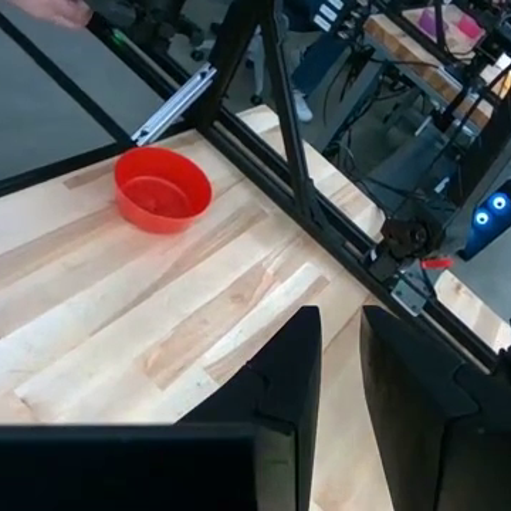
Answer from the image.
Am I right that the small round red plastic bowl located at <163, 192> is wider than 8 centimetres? yes
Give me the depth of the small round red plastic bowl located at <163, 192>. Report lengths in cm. 60.7
